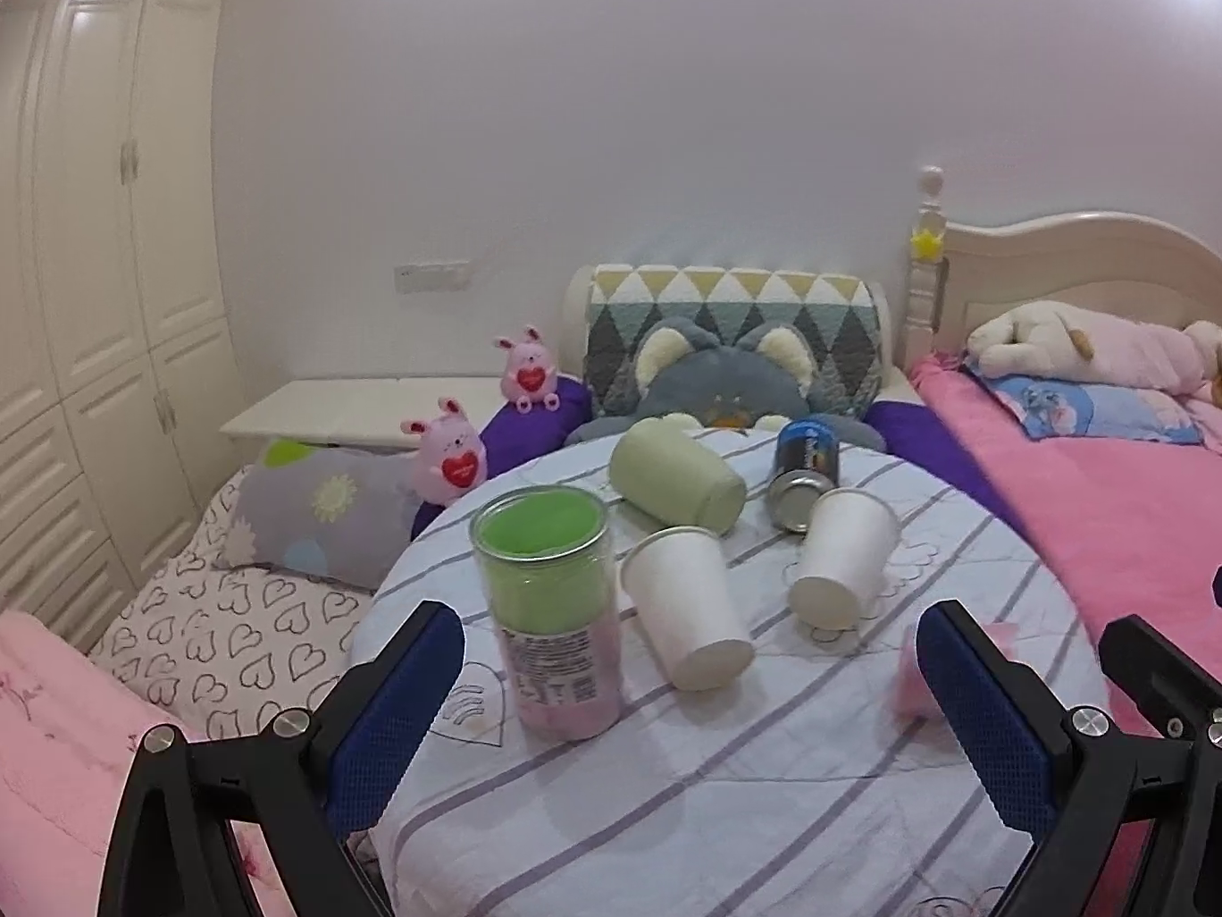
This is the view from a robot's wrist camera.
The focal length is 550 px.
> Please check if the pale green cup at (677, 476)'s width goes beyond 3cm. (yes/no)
yes
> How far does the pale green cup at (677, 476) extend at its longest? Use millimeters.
It comes to about 120mm.
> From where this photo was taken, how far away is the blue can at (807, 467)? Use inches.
About 17.6in from the camera.
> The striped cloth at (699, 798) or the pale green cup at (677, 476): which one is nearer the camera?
That's the striped cloth.
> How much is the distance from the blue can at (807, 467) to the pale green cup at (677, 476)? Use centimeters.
Estimated: 10.6cm.
